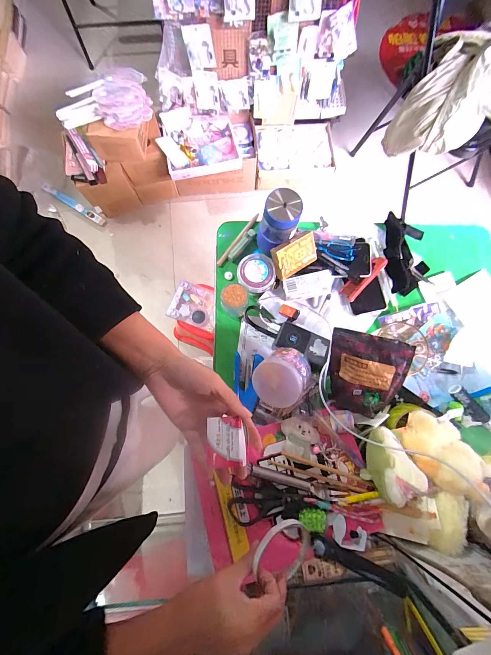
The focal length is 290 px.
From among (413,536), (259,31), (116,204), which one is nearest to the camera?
(413,536)

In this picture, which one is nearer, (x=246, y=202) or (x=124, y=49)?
(x=246, y=202)

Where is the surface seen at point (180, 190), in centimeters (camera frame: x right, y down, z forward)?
(-30.9, -64.9, 138.2)

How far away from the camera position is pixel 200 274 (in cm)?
130.4

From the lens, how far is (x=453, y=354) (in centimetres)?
54.8

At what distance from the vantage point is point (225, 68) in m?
1.106

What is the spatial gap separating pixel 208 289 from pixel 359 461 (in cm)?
74.9

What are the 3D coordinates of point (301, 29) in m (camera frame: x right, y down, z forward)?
(0.201, -1.062, 1.039)

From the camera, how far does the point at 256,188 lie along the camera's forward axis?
4.618 feet

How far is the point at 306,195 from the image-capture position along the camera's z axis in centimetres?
141.0

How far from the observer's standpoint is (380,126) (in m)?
1.403

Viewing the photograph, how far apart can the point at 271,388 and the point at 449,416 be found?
33.8cm

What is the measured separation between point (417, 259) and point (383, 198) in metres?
0.868

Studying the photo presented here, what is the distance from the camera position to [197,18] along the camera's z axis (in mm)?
966

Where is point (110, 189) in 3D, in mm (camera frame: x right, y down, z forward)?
(-573, -583, 1237)

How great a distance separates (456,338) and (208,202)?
1216mm

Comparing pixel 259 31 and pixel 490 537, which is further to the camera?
pixel 259 31

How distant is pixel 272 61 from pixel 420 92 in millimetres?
584

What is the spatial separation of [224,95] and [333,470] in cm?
138.8

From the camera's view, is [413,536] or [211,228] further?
[211,228]

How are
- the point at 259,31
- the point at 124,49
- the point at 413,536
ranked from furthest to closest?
the point at 124,49, the point at 259,31, the point at 413,536

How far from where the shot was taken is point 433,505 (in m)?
0.484

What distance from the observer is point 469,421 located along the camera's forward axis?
0.559 metres
